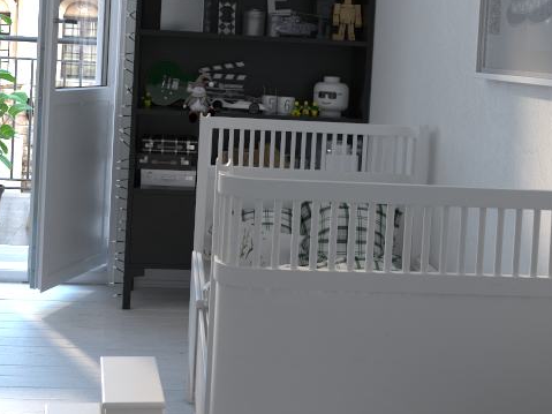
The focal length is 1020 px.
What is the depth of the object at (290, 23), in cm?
407.1
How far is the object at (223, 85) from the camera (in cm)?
416.9
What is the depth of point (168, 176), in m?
4.06
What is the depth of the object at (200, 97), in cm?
389.7
